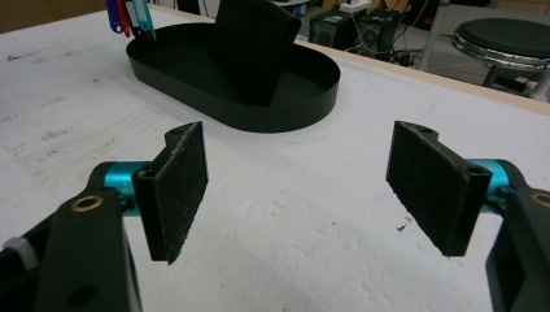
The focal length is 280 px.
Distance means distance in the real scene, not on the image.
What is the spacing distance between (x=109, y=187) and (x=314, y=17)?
1.70 metres

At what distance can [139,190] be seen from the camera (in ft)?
0.24

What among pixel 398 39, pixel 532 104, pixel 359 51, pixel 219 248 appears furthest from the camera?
pixel 398 39

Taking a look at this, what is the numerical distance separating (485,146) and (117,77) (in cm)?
42.4

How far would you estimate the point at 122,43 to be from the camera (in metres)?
0.46

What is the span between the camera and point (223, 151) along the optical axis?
0.25 metres

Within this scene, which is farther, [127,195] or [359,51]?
[359,51]

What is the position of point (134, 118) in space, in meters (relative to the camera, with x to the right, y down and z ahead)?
(-0.146, -0.038, 0.293)

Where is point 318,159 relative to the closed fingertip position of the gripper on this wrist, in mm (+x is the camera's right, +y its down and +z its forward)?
(29, -3, 132)

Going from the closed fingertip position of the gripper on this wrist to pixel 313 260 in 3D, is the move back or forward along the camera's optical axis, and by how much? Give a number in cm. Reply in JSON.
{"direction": "forward", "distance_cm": 6.2}

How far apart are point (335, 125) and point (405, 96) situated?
0.11 m

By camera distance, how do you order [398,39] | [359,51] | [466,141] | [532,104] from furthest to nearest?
[398,39]
[359,51]
[532,104]
[466,141]

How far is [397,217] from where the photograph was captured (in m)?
0.20

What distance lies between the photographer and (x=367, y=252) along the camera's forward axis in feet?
0.58

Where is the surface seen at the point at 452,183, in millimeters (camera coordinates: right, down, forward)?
(48, 8, 76)

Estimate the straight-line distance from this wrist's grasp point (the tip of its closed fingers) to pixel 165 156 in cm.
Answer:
5.0

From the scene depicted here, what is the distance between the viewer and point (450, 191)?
0.08 metres

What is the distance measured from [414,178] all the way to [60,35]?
2.026 ft

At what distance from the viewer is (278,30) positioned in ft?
0.87

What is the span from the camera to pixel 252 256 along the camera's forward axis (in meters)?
0.18

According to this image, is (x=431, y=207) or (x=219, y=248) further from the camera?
(x=219, y=248)

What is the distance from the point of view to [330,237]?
18.6 cm

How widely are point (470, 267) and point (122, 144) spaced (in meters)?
0.28

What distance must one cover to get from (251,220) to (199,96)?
149mm

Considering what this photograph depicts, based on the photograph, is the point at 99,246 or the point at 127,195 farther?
the point at 127,195

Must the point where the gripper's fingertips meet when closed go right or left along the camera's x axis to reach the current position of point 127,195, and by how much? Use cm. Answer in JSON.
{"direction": "left", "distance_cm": 5.2}

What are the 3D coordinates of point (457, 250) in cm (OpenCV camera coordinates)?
(5.1, 2.7, 7.9)
